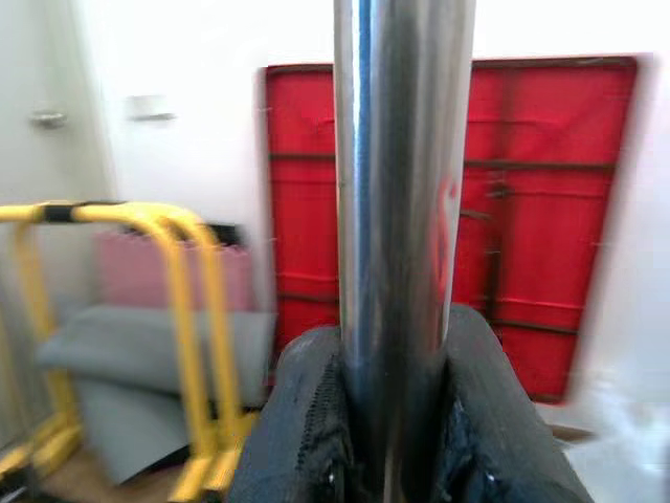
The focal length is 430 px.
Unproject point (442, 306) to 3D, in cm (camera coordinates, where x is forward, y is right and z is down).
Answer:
(6.7, 1.7, 0.9)

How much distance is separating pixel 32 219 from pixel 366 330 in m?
1.16

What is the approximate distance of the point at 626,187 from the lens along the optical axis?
3.238ft

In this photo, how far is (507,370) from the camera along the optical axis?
0.07 m

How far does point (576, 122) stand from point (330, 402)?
108.0 centimetres

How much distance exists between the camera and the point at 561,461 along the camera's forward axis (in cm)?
6.0

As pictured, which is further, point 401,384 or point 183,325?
point 183,325

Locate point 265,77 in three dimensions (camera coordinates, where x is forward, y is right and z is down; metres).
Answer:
(1.086, -0.182, -0.436)

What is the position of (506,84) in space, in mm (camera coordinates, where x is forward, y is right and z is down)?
(958, 384, -369)

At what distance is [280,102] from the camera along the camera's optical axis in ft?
3.64

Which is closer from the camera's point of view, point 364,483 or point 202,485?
point 364,483

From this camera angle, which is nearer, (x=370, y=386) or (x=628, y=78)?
(x=370, y=386)

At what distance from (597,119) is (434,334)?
108.0cm

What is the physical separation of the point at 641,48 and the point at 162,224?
1.13 m

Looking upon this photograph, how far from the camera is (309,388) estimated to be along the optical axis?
0.07 m

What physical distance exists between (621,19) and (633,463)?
99.3 centimetres

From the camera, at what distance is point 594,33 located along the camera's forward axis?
91.6 centimetres

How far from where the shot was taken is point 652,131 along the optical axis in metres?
0.96

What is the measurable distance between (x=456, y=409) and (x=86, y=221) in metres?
1.09

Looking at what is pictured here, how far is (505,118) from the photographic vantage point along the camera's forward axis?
98.0cm

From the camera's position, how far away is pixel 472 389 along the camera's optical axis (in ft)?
0.21
